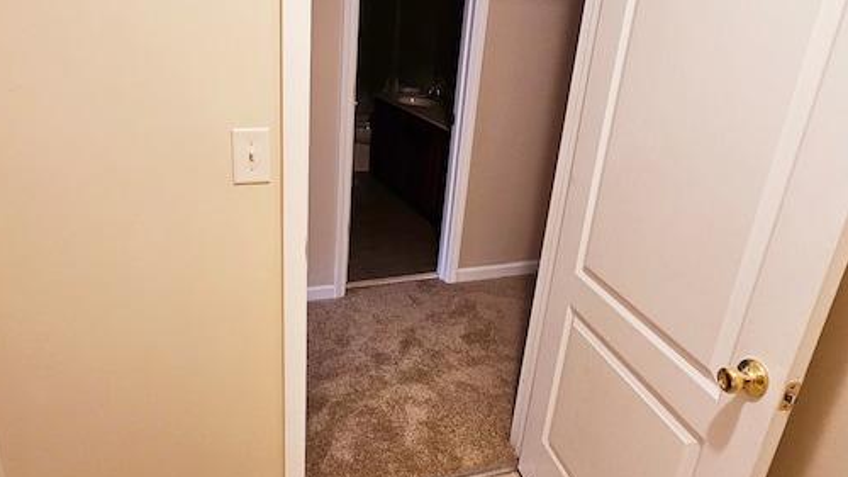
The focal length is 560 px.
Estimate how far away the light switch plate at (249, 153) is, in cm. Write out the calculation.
Endpoints: (251, 127), (251, 185)
Physical size: about 13.3 cm
Size in pixels = 185 - 127 = 58 px
Depth = focal length * physical size / size in pixels = 560 * 13.3 / 58 = 128.4 cm
